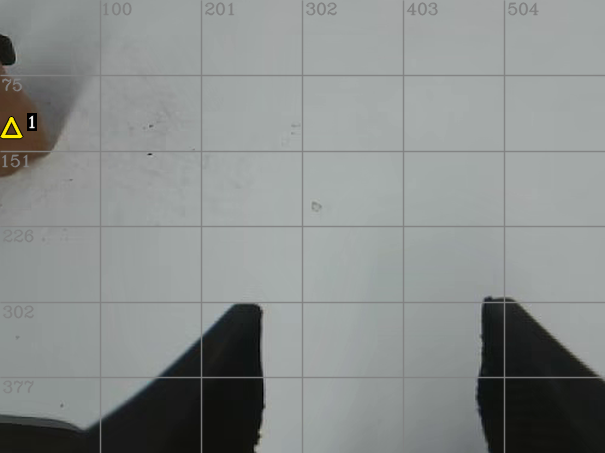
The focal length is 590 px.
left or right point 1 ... Left
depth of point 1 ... 40.7 centimeters
